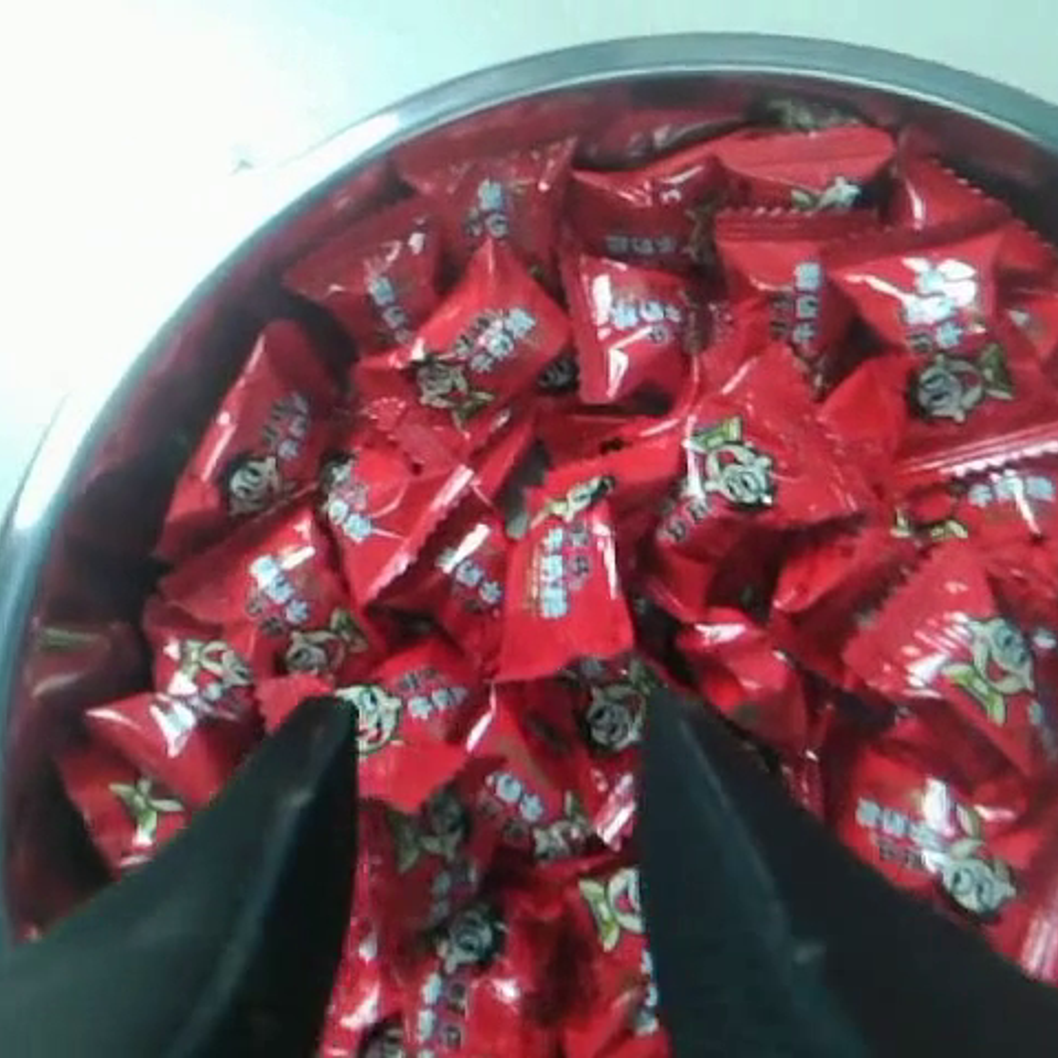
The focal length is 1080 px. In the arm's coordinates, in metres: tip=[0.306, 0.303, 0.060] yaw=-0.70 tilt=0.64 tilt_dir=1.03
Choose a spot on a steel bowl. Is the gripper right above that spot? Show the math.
Steel bowl: at (51, 649)
Spot straight below the gripper: (533, 775)
Error right in the image ≈ -0.078 m
Error up in the image ≈ 0.019 m
Image right, in the arm's axes = (cos(yaw), sin(yaw)) = (cos(-0.70), sin(-0.70)) = (0.765, -0.644)
Image up, in the arm's axes = (-sin(yaw), cos(yaw)) = (0.644, 0.765)
Move = error right × image right + error up × image up = -0.078 × (0.765, -0.644) + 0.019 × (0.644, 0.765) = (-0.047, 0.065) m
Target = tip + move = (0.306, 0.303) + (-0.047, 0.065) = (0.259, 0.368) m
Distance to move = √((-0.047)² + 0.065²) = 0.080 m
Lined up (within 0.02 m)? 0.080 ≥ 0.02, so no
